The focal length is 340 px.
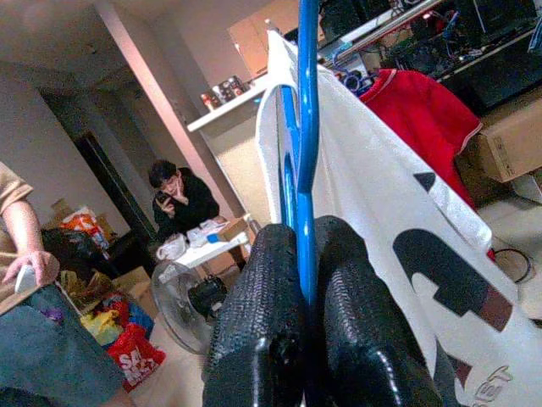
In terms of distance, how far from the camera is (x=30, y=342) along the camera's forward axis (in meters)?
0.834

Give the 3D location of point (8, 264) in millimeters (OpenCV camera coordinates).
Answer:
(-671, 169, 862)

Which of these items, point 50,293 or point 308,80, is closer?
point 308,80

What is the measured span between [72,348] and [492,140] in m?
1.404

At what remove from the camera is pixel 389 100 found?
2.814 feet

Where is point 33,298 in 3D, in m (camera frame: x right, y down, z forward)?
(-0.618, 0.258, 0.875)

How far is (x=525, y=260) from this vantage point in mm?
1036

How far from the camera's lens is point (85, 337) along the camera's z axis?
0.945 m

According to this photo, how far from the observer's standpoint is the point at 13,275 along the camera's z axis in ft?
2.765

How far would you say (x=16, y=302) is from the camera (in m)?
0.842

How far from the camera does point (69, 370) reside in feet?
2.902

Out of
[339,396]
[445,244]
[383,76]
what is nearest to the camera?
[339,396]

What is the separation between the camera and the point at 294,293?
6.3cm

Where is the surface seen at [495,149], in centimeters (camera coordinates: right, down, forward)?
(74.1, -16.2, 111.5)

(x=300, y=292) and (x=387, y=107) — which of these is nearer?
(x=300, y=292)

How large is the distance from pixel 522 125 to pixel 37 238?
1.478 meters

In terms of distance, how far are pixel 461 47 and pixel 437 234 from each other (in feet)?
3.909

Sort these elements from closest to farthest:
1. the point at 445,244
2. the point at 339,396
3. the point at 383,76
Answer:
the point at 339,396, the point at 445,244, the point at 383,76

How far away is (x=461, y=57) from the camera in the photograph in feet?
3.662

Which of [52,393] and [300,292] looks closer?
[300,292]

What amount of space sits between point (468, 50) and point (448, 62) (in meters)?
0.067

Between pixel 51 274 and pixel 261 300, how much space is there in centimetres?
105.9
